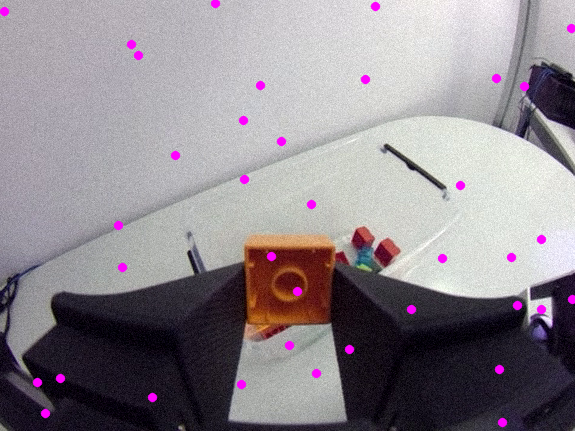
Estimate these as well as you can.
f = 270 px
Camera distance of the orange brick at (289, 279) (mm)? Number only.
107

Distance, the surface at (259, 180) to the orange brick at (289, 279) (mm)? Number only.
229

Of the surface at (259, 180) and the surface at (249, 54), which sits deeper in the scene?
surface at (249, 54)

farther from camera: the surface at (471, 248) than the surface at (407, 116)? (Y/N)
N

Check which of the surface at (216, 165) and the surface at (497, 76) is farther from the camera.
surface at (497, 76)

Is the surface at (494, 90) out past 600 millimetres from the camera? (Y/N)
Y

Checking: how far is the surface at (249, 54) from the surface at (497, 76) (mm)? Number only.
1273

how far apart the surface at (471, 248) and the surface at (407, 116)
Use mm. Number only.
528

